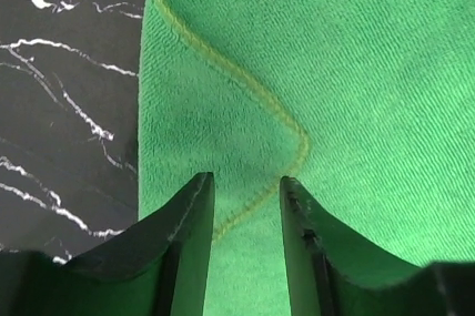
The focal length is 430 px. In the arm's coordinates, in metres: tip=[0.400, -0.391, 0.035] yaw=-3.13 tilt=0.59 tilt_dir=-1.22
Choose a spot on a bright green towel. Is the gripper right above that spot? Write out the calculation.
Bright green towel: pixel (377, 31)
Spot straight below the gripper: (254, 172)
Error right in the image ≈ 0.039 m
Error up in the image ≈ 0.053 m
Image right, in the arm's axes = (cos(yaw), sin(yaw)) = (cos(-3.13), sin(-3.13)) = (-1.000, -0.012)
Image up, in the arm's axes = (-sin(yaw), cos(yaw)) = (0.012, -1.000)
Move = error right × image right + error up × image up = 0.039 × (-1.000, -0.012) + 0.053 × (0.012, -1.000) = (-0.038, -0.053) m
Target = tip + move = (0.400, -0.391) + (-0.038, -0.053) = (0.362, -0.444) m
Distance to move = √((-0.038)² + (-0.053)²) = 0.065 m
Lined up (within 0.02 m)? 0.065 ≥ 0.02, so no
